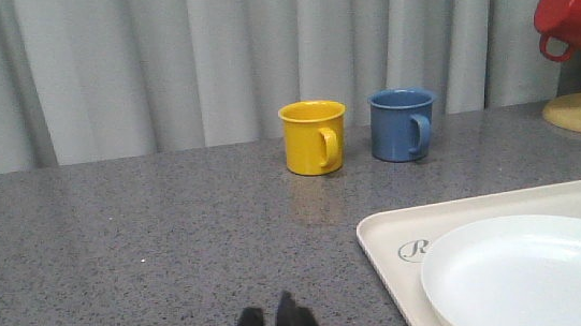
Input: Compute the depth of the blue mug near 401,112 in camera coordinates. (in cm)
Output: 58.6
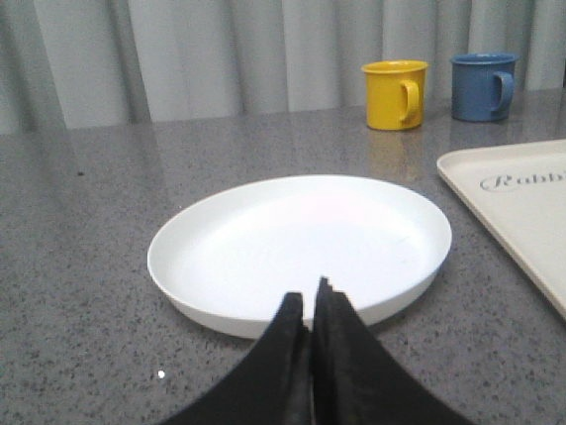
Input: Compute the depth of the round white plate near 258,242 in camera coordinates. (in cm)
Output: 33.8
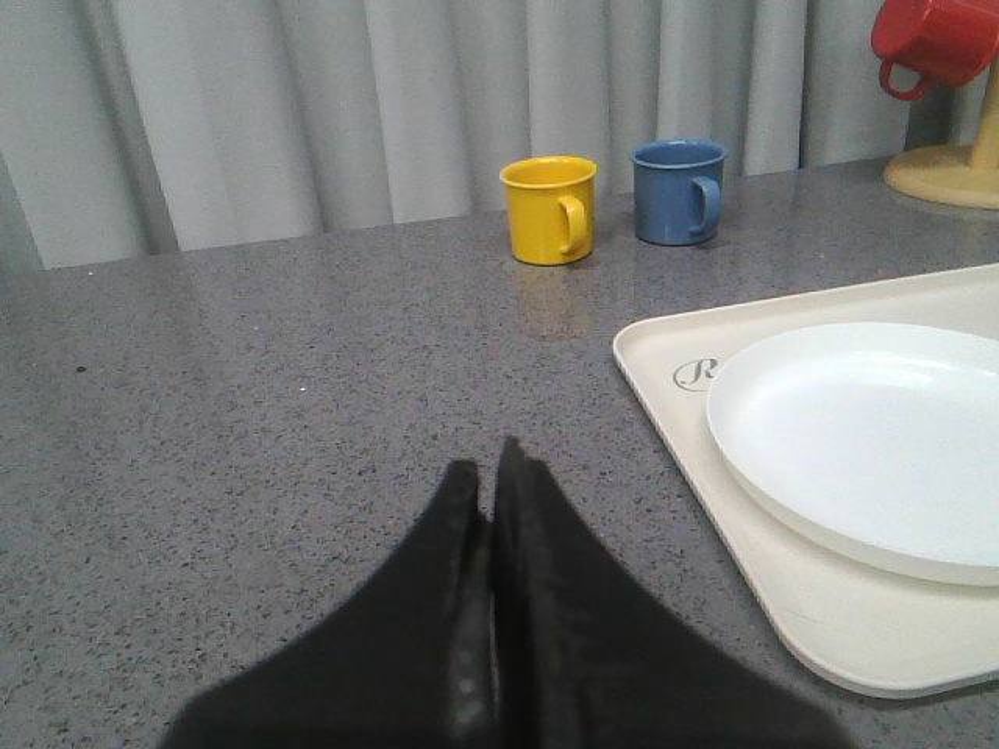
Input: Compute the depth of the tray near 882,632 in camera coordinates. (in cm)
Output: 28.0
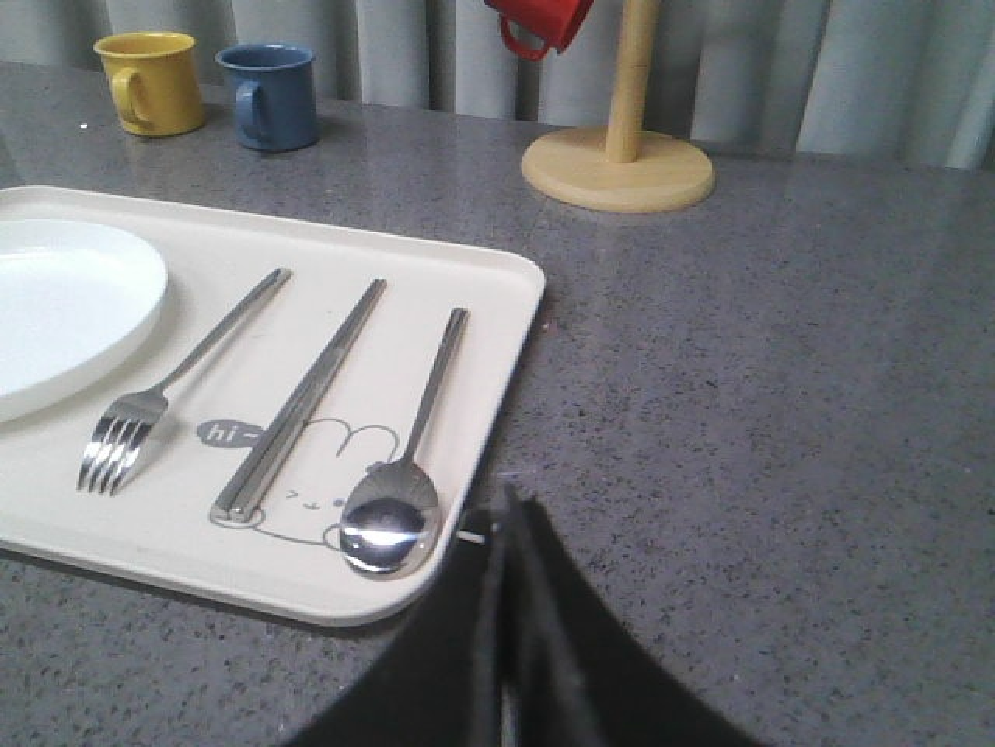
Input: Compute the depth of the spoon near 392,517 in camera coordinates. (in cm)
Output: 29.5
